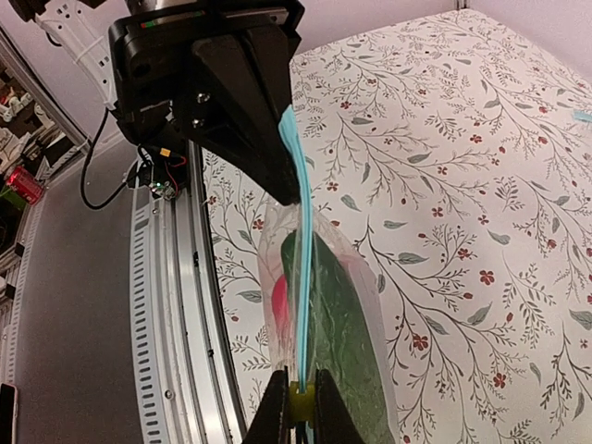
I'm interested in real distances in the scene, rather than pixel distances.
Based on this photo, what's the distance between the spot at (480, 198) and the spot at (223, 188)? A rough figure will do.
about 342 millimeters
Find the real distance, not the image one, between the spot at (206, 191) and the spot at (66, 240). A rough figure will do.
about 334 millimeters
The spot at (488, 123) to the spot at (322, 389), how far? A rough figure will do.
about 441 millimeters
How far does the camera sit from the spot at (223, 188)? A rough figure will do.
about 446 millimeters
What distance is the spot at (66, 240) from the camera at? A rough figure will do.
about 504 millimeters
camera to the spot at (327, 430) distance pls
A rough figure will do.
about 60 millimeters
